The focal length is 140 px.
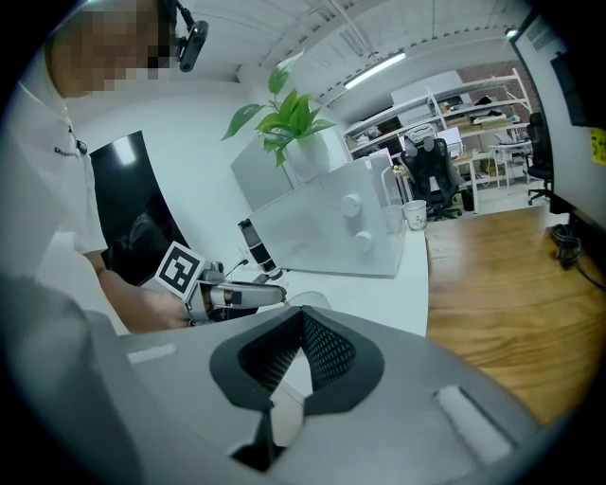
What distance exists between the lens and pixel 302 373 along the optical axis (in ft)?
0.604

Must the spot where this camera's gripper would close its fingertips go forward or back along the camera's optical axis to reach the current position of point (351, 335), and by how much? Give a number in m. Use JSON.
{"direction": "back", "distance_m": 0.036}

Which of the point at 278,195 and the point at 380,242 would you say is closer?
the point at 380,242

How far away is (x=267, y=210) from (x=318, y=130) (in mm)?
283

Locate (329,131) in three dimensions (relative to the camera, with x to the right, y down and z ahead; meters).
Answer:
(0.479, -2.062, 2.311)

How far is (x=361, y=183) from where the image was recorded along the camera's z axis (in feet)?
0.739

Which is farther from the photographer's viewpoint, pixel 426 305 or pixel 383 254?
pixel 383 254

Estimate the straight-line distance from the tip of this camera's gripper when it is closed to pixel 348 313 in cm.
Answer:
20.7

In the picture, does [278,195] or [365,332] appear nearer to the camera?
[365,332]

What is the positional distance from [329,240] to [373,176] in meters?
0.168

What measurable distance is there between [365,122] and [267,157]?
2.816 meters

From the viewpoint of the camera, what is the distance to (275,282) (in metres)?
0.514

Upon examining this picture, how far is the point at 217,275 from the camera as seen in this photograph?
213 millimetres

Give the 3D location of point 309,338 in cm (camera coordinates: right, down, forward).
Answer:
(0.4, 7.3, 9.4)

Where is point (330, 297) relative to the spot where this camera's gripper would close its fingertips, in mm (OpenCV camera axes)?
(72, 85, 217)

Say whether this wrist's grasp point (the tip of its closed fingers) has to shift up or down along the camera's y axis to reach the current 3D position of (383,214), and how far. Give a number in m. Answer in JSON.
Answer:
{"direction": "up", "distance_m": 0.098}

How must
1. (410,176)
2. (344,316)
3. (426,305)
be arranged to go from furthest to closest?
(410,176), (426,305), (344,316)

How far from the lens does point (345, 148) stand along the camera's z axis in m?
2.619

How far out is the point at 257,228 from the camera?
0.526 meters

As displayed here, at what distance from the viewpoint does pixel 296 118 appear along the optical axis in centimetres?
24.5

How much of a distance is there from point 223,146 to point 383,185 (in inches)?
53.05

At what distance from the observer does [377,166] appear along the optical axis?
253 mm

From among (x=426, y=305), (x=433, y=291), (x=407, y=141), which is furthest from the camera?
(x=407, y=141)

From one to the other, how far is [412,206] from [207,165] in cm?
133.0

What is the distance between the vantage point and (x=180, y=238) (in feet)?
1.755

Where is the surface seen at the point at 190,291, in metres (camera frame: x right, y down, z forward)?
(-0.147, 0.067, 0.153)

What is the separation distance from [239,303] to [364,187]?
272mm
